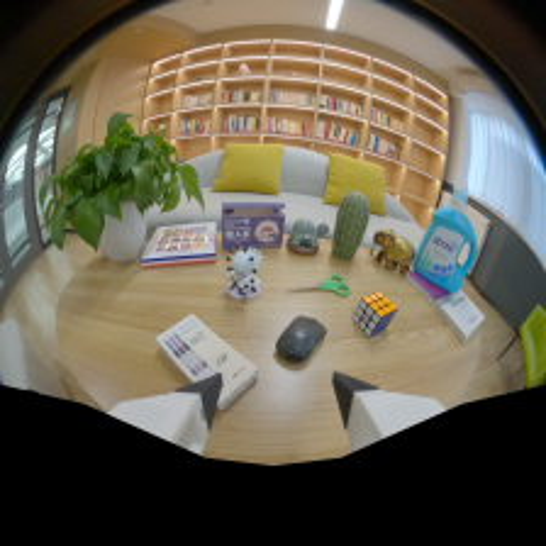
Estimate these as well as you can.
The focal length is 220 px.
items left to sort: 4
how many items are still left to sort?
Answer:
There are 4 items left to sort.
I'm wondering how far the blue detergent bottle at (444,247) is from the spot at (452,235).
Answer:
About 40 mm, straight-line.
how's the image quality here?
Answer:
It's brightly lit but a bit soft and low-res, with strong fisheye distortion and black borders.
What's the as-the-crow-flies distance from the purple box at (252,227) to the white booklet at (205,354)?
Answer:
roughly 348 mm
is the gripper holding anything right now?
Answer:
No, the jaws are open with nothing between them.
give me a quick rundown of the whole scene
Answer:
A wooden table holds assorted items, including a leafy potted plant, a puzzle cube, scissors, a computer mouse, a blue bottle and some boxes or books. Behind it is a light sofa with two yellow-green cushions, and a lit bookshelf covers the back wall.
